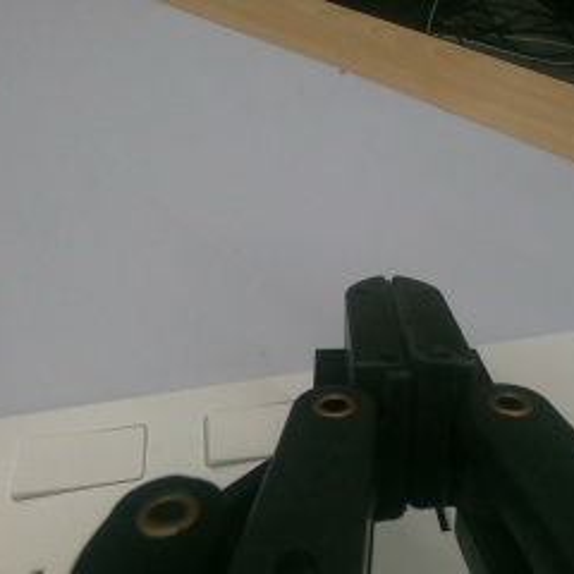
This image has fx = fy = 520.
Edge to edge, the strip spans 14 millimetres.
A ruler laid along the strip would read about 31 millimetres.
